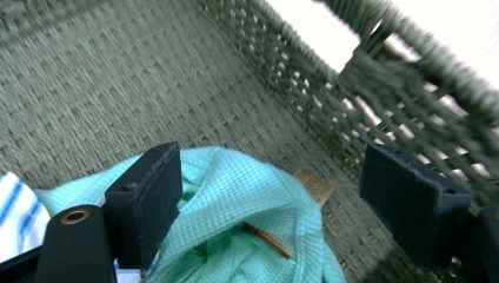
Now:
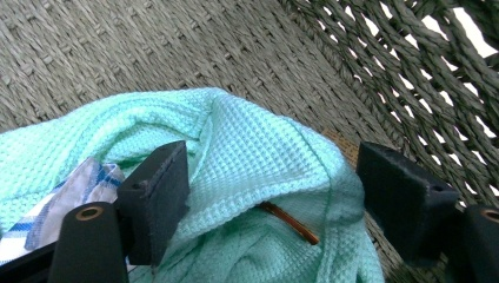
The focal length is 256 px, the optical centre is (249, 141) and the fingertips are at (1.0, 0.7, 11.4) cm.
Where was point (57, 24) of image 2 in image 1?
[104, 105]
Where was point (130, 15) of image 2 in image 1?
[154, 97]
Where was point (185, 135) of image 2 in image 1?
[191, 182]
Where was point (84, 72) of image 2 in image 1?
[121, 138]
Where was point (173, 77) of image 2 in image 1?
[185, 139]
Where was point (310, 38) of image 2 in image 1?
[284, 107]
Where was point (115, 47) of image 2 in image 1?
[144, 120]
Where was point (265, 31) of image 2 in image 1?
[251, 104]
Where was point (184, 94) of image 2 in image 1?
[192, 151]
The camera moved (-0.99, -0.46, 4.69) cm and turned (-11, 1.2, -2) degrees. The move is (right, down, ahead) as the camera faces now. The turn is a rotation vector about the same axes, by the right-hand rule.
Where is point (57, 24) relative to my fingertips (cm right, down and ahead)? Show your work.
In image 1: (104, 105)
Lens distortion: small
With the camera's turn undone = (104, 105) rotated by (11, -1.2, 2) degrees = (92, 46)
Shift in x = 92 − 57 = 35 px
Pixels from centre = 92 − 249 = -157 px
Depth = (focal length × move right − pixels from centre × move ahead) ÷ shift = (256 × (-0.99) − (-157) × 4.69) ÷ 35 = (-253.44 − (-736.33)) ÷ 35 = 482.89 ÷ 35 = 13.8 cm
Right of the camera ≈ -10.5 cm
Down from the camera ≈ -6.4 cm
From the fingertips = (right, down, depth) − fingertips = (-10.5, -6.4, 13.8) − (1.0, 0.7, 11.4) = (-11.5, -7.1, 2.4) cm
Between the fingers? no
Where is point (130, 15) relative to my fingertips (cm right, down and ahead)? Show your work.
In image 1: (154, 97)
Lens distortion: small
With the camera's turn undone = (154, 97) rotated by (11, -1.2, 2) degrees = (145, 40)
Shift in y = 40 − 15 = 25 px
Pixels from centre = 40 − 141 = -101 px
Depth = (focal length × move down − pixels from centre × move ahead) ÷ shift = (256 × (-0.46) − (-101) × 4.69) ÷ 25 = (-117.76 − (-473.69)) ÷ 25 = 355.93 ÷ 25 = 14.2 cm
Right of the camera = (x − centre x) × depth ÷ focal length = (130 − 249) × 14.2 ÷ 256 = -6.6 cm
Down from the camera = (y − centre y) × depth ÷ focal length = (15 − 141) × 14.2 ÷ 256 = -7.0 cm
From the fingertips = (right, down, depth) − fingertips = (-6.6, -7.0, 14.2) − (1.0, 0.7, 11.4) = (-7.6, -7.7, 2.8) cm
Between the fingers? no
